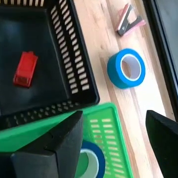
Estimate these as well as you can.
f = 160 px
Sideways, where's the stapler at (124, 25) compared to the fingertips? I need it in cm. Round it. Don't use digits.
Right: three centimetres.
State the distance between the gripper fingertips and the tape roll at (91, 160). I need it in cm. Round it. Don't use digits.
Twelve centimetres.
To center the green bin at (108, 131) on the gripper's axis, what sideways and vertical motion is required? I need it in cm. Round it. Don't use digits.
Left: zero centimetres, down: six centimetres.
